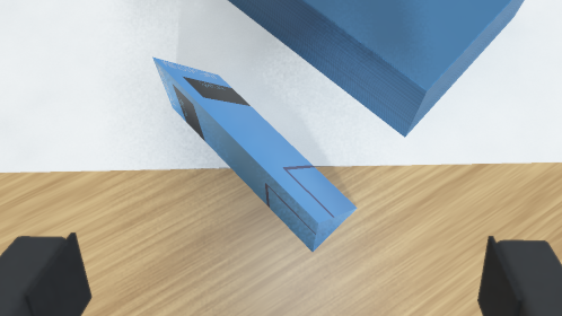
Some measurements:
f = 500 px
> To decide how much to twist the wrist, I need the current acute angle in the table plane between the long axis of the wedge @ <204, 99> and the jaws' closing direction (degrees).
~44°.
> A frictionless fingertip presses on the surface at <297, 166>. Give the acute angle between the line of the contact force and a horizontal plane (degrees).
~34°.
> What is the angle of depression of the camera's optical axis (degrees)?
~66°.
